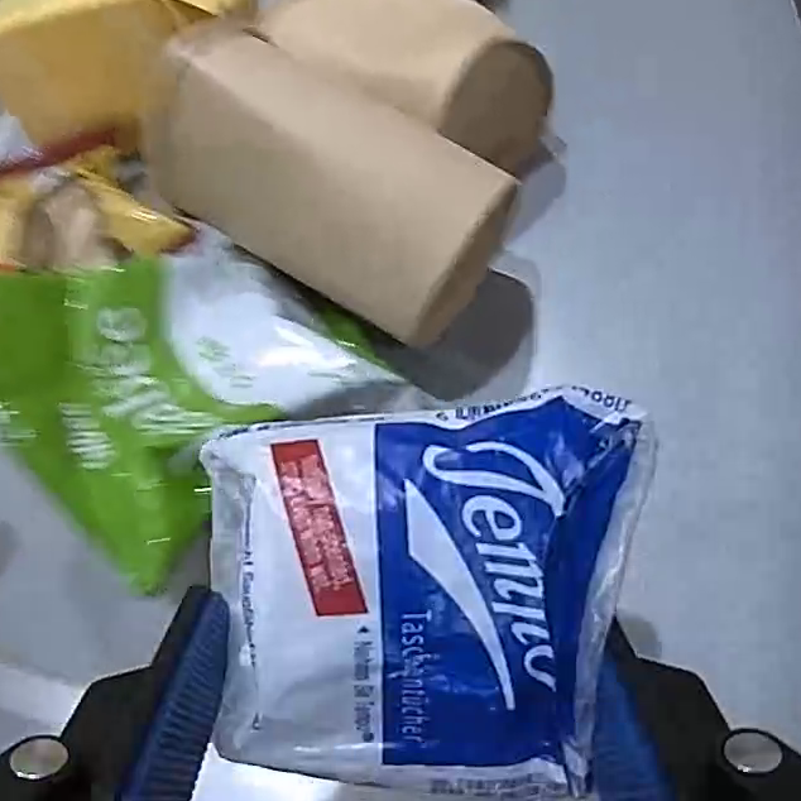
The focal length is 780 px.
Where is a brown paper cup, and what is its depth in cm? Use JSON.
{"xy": [283, 154], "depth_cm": 18.1}
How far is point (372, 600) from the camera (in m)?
0.100
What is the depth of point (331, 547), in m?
0.101
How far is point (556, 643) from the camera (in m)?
0.097
